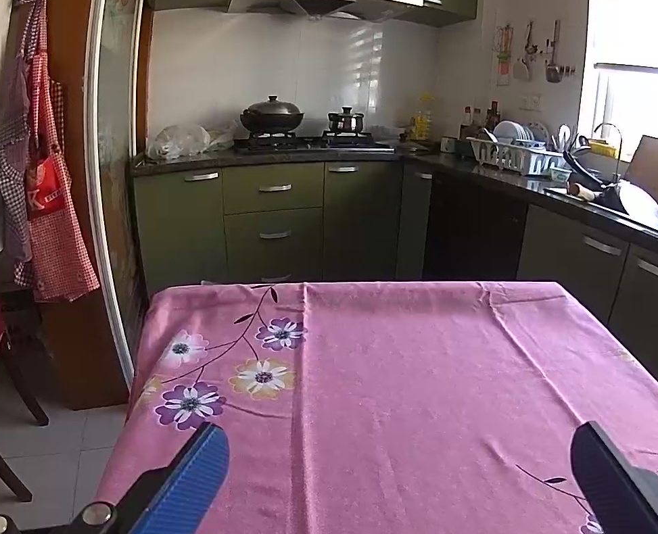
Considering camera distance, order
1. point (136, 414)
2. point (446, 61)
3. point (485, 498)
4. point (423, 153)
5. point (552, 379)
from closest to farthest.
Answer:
point (485, 498), point (136, 414), point (552, 379), point (423, 153), point (446, 61)

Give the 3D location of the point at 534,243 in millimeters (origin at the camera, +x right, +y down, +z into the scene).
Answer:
(643, -85, 1203)

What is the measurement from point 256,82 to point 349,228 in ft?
3.26

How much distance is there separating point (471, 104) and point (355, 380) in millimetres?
2156

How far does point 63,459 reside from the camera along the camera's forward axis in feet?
3.65

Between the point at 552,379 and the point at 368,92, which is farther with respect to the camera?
the point at 368,92

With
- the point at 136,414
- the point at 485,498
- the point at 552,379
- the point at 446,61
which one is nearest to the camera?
the point at 485,498

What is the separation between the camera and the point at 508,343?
0.49 meters

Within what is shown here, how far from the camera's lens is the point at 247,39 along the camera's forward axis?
2040 mm

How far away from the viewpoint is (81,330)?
1244 millimetres

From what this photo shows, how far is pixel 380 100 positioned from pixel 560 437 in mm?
2365

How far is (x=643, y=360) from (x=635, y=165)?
0.86 metres

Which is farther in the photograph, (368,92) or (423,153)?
(368,92)

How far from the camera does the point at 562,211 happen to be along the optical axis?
1075 mm

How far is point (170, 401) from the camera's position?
1.274 feet

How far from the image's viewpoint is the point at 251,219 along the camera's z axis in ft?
6.17

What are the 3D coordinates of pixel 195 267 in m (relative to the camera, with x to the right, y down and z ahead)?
(-0.624, -0.009, 1.872)

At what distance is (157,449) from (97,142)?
1.08 m

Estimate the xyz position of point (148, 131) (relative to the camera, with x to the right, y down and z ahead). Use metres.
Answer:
(-1.001, -0.747, 2.044)

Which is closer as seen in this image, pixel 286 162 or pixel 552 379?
pixel 552 379

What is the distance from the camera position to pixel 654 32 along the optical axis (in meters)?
1.11

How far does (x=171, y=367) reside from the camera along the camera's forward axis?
445 mm

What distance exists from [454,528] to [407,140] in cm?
220.5
